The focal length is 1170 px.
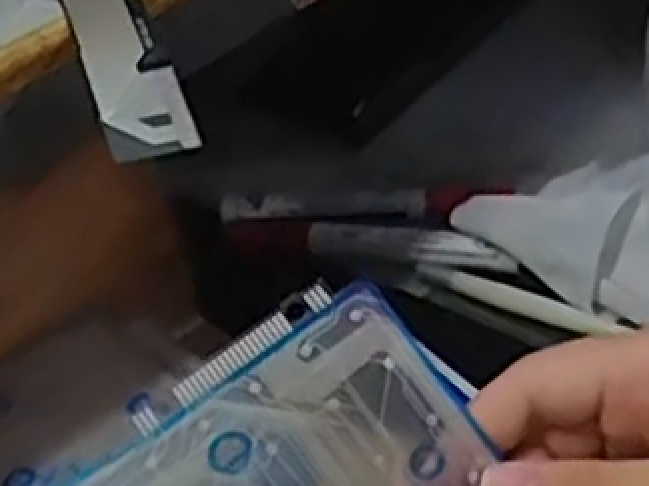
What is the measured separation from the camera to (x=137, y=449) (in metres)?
0.32

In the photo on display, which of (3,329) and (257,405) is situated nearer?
(257,405)

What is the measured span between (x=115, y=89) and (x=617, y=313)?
0.852 feet

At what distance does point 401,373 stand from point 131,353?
152 millimetres

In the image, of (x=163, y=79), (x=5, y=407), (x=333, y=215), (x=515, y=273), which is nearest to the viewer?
(x=163, y=79)

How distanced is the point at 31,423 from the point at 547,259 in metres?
0.21

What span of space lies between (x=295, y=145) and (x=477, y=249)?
18.7 cm

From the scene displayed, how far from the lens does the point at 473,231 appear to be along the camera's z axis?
507 millimetres

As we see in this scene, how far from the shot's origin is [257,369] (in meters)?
0.32

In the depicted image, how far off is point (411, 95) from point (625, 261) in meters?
0.20

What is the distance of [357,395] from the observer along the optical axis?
0.32m

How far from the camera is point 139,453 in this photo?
0.32 meters

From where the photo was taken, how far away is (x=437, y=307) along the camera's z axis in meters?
0.51

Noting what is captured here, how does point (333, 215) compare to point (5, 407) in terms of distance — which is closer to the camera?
point (5, 407)

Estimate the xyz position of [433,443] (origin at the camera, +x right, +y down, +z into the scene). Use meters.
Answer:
(0.030, 0.054, 0.319)

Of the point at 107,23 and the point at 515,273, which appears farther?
the point at 515,273

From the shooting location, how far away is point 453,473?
31.7 cm

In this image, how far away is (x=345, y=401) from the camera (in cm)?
31.9

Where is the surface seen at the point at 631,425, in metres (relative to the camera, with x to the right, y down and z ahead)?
(0.083, 0.049, 0.313)

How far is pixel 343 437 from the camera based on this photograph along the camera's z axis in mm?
318

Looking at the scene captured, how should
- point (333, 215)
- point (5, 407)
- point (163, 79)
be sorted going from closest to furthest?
point (163, 79) < point (5, 407) < point (333, 215)

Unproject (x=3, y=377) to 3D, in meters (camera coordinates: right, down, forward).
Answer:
(-0.117, 0.049, 0.440)

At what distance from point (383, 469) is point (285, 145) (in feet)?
1.21
